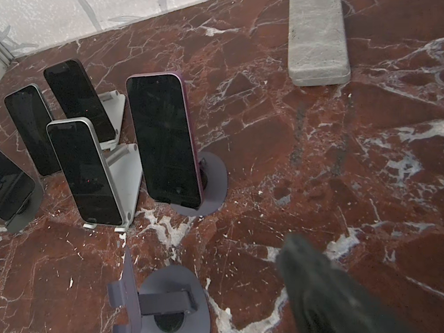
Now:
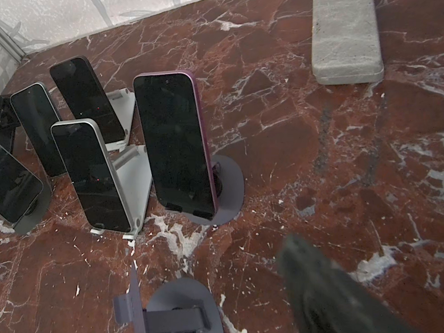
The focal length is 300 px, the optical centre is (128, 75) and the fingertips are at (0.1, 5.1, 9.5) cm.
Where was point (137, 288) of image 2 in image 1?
[131, 274]
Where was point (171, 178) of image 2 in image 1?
[161, 173]
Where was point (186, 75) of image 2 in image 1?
[176, 76]
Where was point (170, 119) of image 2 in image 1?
[159, 119]
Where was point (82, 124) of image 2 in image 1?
[78, 123]
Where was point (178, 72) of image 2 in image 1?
[168, 73]
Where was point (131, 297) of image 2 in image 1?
[124, 283]
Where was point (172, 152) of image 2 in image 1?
[161, 149]
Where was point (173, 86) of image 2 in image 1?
[163, 87]
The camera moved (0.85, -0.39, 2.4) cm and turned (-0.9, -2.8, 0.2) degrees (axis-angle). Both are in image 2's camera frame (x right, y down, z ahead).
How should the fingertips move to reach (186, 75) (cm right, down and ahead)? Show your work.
Match in image 1: (176, 76)
Lens distortion: small
Without the rotation = (176, 76) rotated by (0.9, 2.8, -0.2) degrees = (191, 71)
Disparity in x = 191 - 186 = 5 px, too small to triangulate
Estimated depth ≈ 27.8 cm
Right of the camera = (x - centre x) * depth / focal length = (186 - 128) * 27.8 / 300 = 5.4 cm
Down from the camera = (y - centre y) * depth / focal length = (75 - 75) * 27.8 / 300 = 0.0 cm
From the fingertips = (right, down, depth) - fingertips = (5.4, 0.0, 27.8) - (0.1, 5.1, 9.5) = (5.3, -5.1, 18.3) cm
Would the fingertips close on that exact spot? no
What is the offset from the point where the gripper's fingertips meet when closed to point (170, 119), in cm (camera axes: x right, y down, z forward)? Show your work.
Match in image 1: (159, 119)
Lens distortion: small
Without the rotation = (159, 119) rotated by (0.9, 2.8, -0.2) degrees = (174, 114)
Disparity in y = 114 - 119 = -5 px, too small to triangulate
Estimated depth ≈ 30.3 cm
Right of the camera ≈ 4.2 cm
Down from the camera ≈ 4.2 cm
From the fingertips = (right, down, depth) - fingertips = (4.2, 4.2, 30.3) - (0.1, 5.1, 9.5) = (4.1, -0.9, 20.8) cm
Would the fingertips close on that exact spot? no
